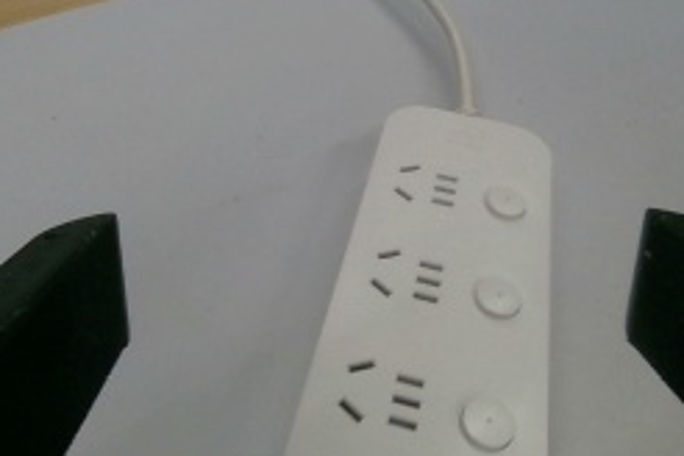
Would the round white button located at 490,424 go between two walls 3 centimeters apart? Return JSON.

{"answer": true}

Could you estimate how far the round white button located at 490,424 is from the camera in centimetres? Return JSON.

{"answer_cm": 16.2}

